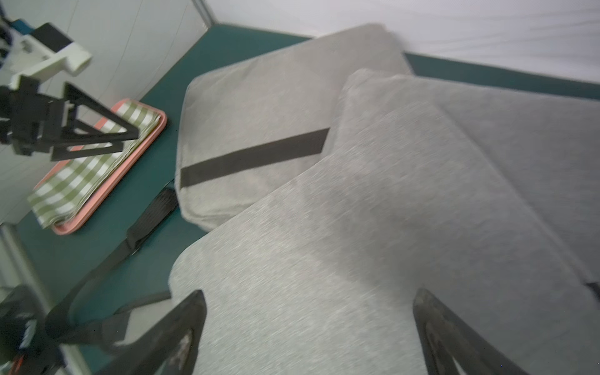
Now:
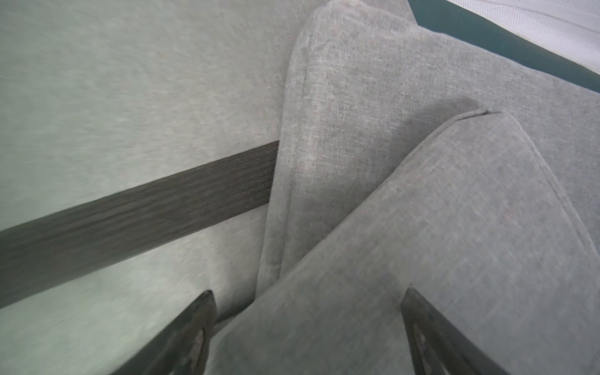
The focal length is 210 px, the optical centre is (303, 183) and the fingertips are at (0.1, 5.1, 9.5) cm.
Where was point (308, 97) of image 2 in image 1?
[342, 107]
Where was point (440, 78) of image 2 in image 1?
[406, 94]
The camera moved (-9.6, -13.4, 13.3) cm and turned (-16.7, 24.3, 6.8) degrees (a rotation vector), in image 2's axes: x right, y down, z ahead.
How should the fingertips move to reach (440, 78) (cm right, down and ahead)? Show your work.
Match in image 1: (406, 94)
Lens distortion: small
Without the rotation = (406, 94) rotated by (16.7, -24.3, -6.8) degrees = (303, 16)
Parallax in x = 303 − 440 = -137 px
Pixels from centre = 303 − 303 = 0 px
Depth = (focal length × move right − pixels from centre × move ahead) / parallax = (210 × (-9.6) − 0 × 13.3) / (-137) = (-2016 − 0) / (-137) = -2016 / (-137) = 14.7 cm
Right of the camera ≈ 9.6 cm
Down from the camera ≈ -6.8 cm
Offset = (right, down, depth) − fingertips = (9.6, -6.8, 14.7) − (0.1, 5.1, 9.5) = (9.5, -11.9, 5.2) cm
Between the fingers? no
